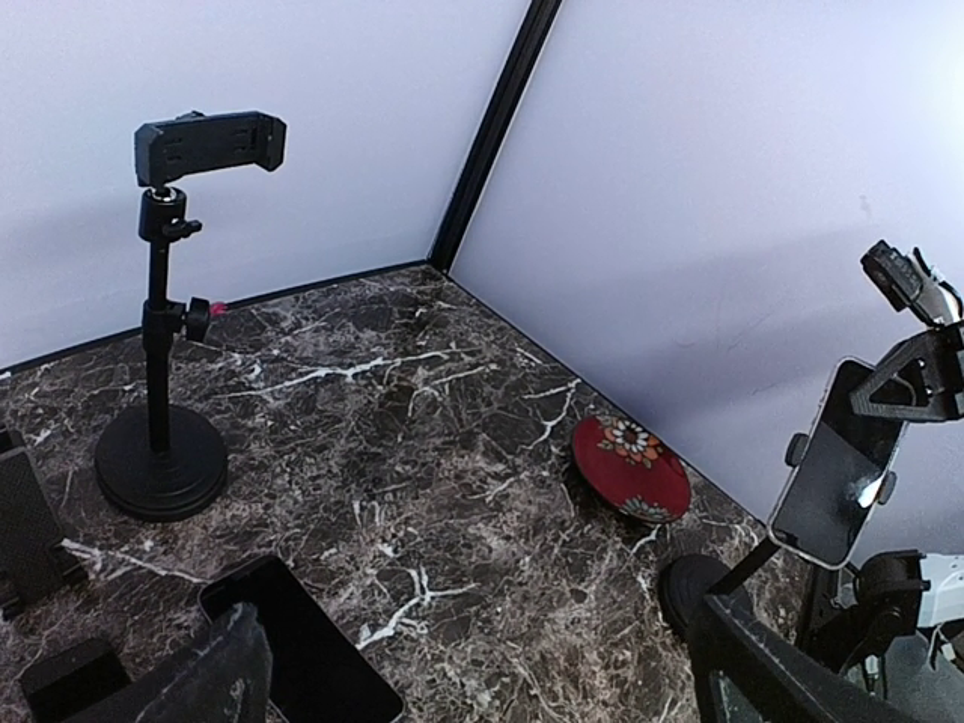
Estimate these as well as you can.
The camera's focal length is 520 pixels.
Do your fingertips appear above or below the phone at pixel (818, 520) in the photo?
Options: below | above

below

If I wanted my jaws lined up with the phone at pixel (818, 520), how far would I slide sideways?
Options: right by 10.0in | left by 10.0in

right by 10.0in

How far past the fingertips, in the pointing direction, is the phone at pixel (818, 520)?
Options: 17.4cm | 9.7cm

17.4cm

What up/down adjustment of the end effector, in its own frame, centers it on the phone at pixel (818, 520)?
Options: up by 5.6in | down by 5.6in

down by 5.6in

